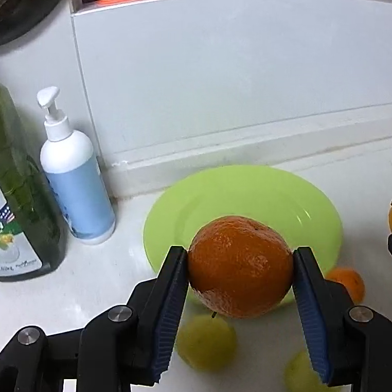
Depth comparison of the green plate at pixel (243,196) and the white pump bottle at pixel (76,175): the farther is the green plate.
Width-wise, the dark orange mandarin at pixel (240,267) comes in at 4 cm.
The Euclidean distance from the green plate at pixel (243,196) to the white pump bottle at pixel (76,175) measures 21 cm.
